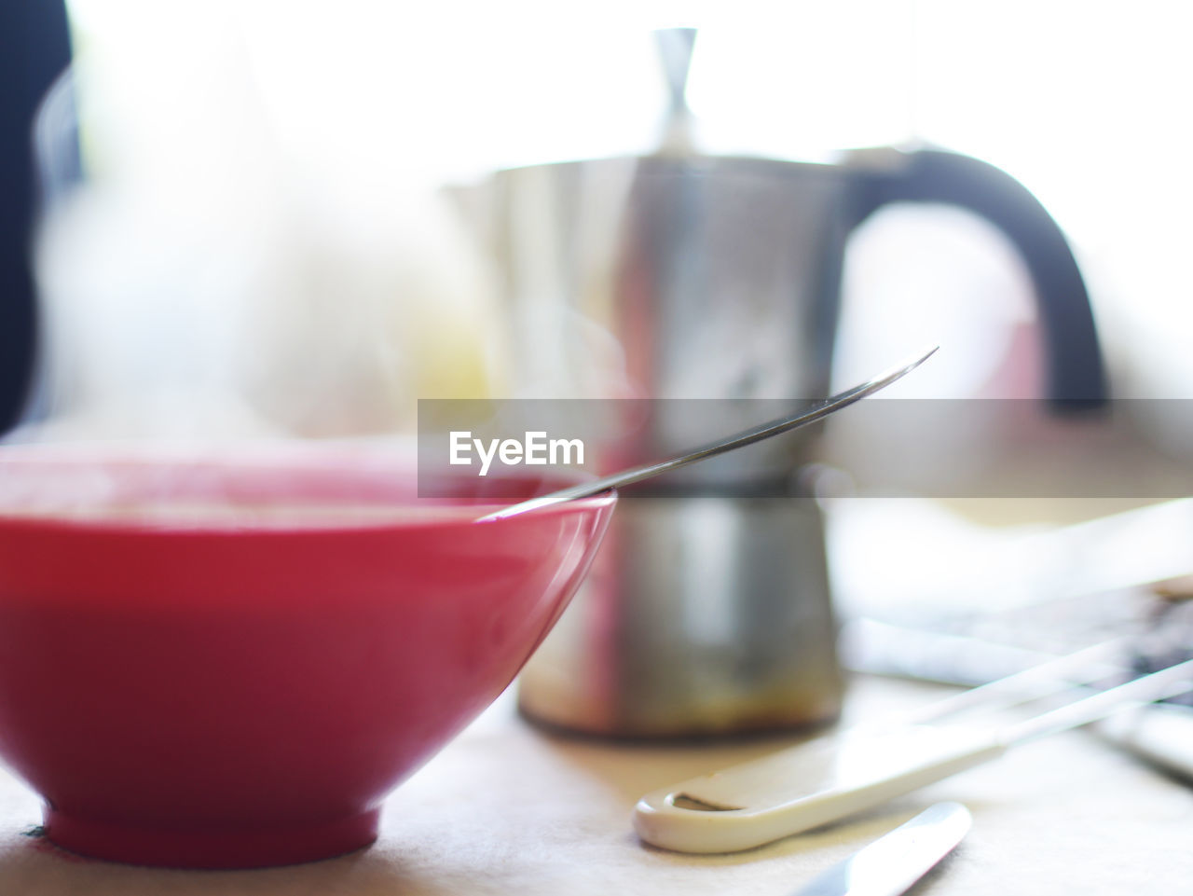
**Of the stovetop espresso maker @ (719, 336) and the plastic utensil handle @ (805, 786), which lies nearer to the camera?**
plastic utensil handle

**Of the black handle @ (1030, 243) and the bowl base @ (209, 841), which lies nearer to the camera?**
bowl base

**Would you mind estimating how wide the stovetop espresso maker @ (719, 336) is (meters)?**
0.161

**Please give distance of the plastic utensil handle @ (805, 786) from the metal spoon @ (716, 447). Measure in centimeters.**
8.5

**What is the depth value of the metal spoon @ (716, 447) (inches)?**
12.8

